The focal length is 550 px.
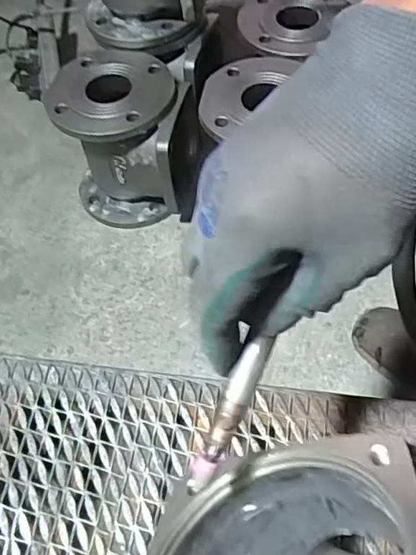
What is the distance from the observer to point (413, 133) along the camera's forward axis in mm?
198

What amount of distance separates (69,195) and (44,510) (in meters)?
0.550

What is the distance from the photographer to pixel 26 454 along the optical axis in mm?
495

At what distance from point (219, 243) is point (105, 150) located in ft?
1.908

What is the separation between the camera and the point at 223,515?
32.2 centimetres

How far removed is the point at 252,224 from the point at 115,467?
346 mm

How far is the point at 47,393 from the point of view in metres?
0.525

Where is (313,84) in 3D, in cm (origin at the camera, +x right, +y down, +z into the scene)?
(4.1, -7.5, 21.4)

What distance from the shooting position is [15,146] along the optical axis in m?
0.976

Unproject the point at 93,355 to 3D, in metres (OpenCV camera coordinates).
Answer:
(-0.155, 0.106, 0.752)

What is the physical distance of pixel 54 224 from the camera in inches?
34.37

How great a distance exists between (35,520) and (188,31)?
0.617m

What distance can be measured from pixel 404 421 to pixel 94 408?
281mm

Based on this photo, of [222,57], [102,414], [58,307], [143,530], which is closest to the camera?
[143,530]

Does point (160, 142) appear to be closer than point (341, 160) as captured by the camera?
No

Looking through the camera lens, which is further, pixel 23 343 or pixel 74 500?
pixel 23 343

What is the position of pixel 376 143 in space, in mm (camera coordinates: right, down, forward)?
(61, -49, 199)

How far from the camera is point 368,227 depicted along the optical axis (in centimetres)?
20.9

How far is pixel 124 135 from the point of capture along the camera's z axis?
27.65 inches

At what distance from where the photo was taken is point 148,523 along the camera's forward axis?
1.486 ft

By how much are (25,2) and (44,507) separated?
3.223 feet

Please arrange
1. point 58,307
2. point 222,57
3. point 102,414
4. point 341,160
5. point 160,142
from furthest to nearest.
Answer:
point 222,57, point 58,307, point 160,142, point 102,414, point 341,160

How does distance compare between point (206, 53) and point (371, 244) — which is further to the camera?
point (206, 53)
